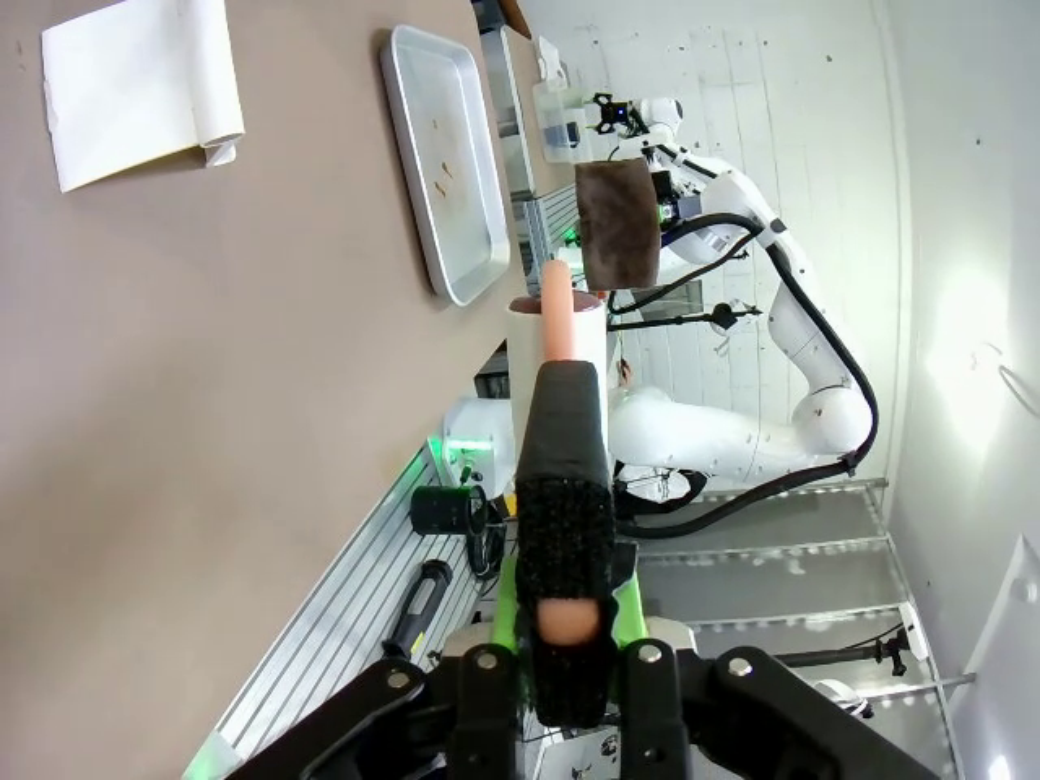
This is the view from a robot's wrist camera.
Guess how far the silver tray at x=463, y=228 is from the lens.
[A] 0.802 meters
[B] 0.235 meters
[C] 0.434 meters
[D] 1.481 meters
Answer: [A] 0.802 meters
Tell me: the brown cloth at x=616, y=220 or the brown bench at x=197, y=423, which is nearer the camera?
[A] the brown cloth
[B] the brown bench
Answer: [B] the brown bench
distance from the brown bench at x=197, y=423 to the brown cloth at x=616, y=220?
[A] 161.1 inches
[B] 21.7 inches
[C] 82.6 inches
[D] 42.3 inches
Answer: [B] 21.7 inches
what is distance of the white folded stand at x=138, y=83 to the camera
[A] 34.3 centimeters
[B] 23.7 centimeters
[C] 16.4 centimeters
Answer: [B] 23.7 centimeters
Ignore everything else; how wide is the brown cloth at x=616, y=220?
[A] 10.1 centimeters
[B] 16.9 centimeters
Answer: [A] 10.1 centimeters
